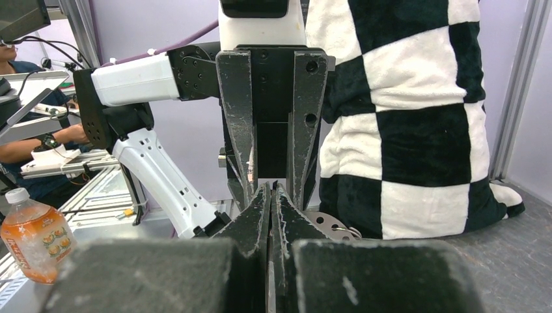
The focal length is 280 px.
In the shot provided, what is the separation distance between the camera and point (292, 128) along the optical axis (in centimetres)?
17.7

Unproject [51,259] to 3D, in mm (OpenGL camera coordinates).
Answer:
(-434, -198, -543)

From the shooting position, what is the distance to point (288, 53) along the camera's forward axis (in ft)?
0.590

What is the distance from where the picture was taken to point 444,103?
1.624 ft

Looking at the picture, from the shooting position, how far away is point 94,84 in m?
0.402

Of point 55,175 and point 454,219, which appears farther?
point 55,175

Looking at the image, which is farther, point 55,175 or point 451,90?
point 55,175

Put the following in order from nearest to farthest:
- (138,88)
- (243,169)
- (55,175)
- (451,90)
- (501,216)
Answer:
(243,169), (138,88), (451,90), (501,216), (55,175)

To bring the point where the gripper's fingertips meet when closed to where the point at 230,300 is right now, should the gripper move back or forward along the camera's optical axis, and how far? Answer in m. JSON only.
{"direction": "back", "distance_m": 0.114}

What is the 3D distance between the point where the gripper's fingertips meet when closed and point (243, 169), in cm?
3.0

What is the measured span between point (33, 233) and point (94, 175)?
683 mm

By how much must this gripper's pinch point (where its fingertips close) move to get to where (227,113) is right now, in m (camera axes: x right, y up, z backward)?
(-0.028, 0.044, -0.028)

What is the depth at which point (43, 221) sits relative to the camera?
0.530 m

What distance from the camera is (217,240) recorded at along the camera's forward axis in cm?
3.5

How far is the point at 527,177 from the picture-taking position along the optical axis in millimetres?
723

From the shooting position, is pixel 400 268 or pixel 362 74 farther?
pixel 362 74

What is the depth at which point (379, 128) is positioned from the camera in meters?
0.536

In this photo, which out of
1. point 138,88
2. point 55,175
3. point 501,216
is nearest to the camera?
point 138,88

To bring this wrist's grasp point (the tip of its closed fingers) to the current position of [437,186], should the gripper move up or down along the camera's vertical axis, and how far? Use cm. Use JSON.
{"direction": "down", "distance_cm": 3.7}

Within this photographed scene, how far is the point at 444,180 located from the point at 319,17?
0.381 m

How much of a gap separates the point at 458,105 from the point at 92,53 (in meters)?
0.746

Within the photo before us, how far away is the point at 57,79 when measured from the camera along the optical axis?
46.3 centimetres

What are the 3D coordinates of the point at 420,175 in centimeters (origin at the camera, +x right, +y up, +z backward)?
(27.2, -3.3, -52.4)

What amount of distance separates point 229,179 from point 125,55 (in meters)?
0.569

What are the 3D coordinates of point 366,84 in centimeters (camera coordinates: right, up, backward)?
(16.8, 13.4, -51.5)

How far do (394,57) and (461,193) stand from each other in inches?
11.17

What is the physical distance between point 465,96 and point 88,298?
0.604 meters
